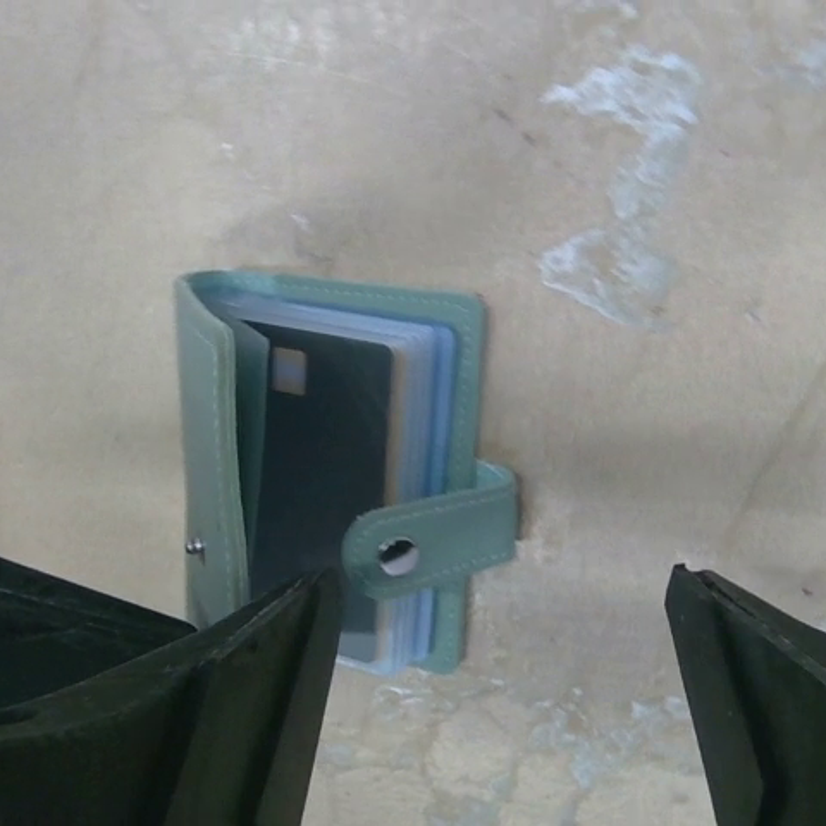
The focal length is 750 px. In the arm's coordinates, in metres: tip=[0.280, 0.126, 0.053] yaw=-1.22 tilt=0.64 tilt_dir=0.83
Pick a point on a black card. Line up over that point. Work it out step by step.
Black card: at (327, 412)
Spot straight below the gripper: (565, 532)
Gap right in the image ≈ -0.054 m
Gap up in the image ≈ 0.032 m
Image right, in the arm's axes = (cos(yaw), sin(yaw)) = (cos(-1.22), sin(-1.22)) = (0.344, -0.939)
Image up, in the arm's axes = (-sin(yaw), cos(yaw)) = (0.939, 0.344)
Move = gap right × image right + gap up × image up = -0.054 × (0.344, -0.939) + 0.032 × (0.939, 0.344) = (0.011, 0.062) m
Target = tip + move = (0.280, 0.126) + (0.011, 0.062) = (0.291, 0.188) m
Distance to move = √(0.011² + 0.062²) = 0.063 m
Already lined up (within 0.02 m)? 0.063 ≥ 0.02, so no
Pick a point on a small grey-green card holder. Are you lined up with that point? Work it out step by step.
Small grey-green card holder: at (458, 525)
Spot straight below the gripper: (565, 532)
Gap right in the image ≈ -0.021 m
Gap up in the image ≈ 0.006 m
Image right, in the arm's axes = (cos(yaw), sin(yaw)) = (cos(-1.22), sin(-1.22)) = (0.344, -0.939)
Image up, in the arm's axes = (-sin(yaw), cos(yaw)) = (0.939, 0.344)
Move = gap right × image right + gap up × image up = -0.021 × (0.344, -0.939) + 0.006 × (0.939, 0.344) = (-0.002, 0.022) m
Target = tip + move = (0.280, 0.126) + (-0.002, 0.022) = (0.278, 0.148) m
Distance to move = √((-0.002)² + 0.022²) = 0.022 m
Lined up (within 0.02 m)? 0.022 ≥ 0.02, so no
